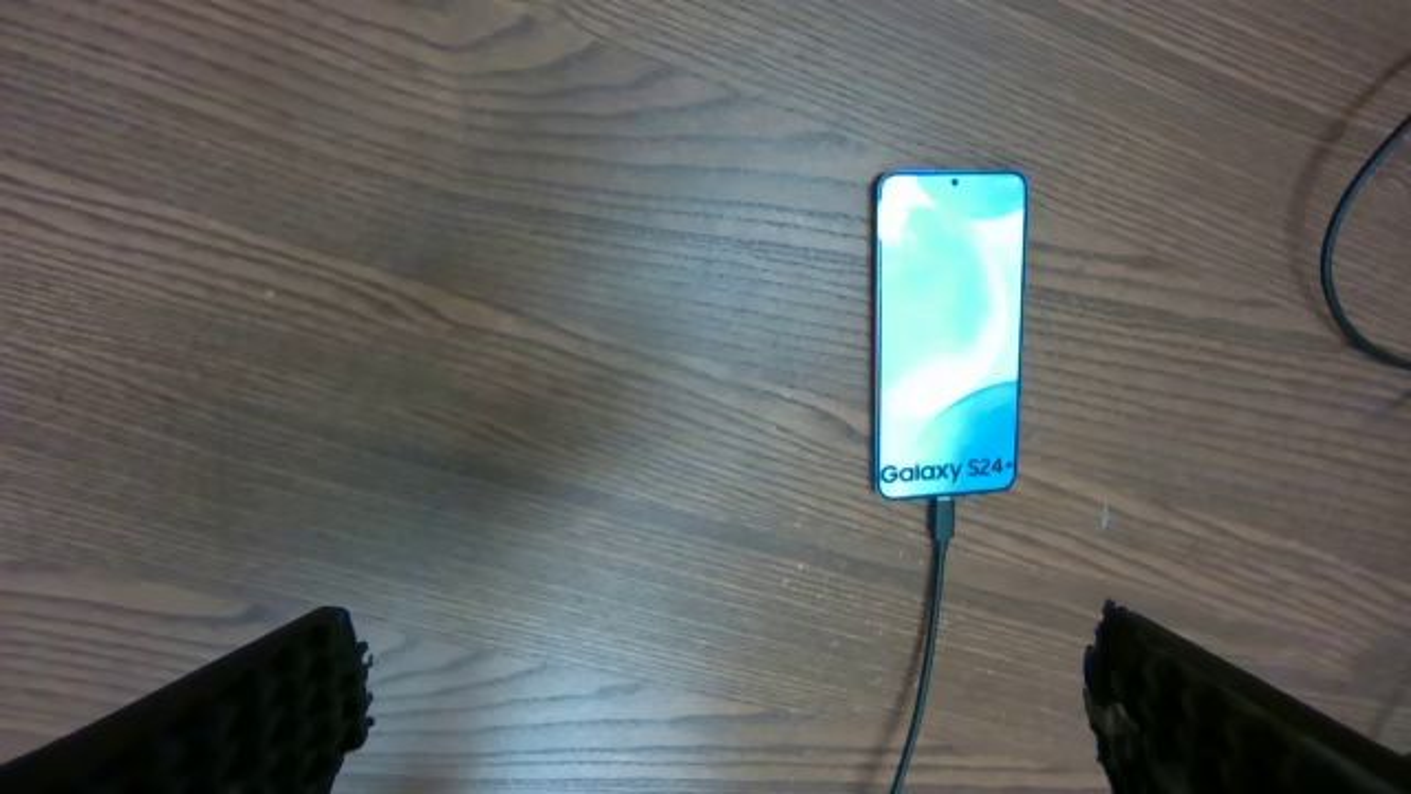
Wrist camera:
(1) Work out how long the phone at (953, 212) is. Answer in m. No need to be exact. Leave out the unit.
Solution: 0.16
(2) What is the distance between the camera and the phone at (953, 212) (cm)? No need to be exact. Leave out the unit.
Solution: 33
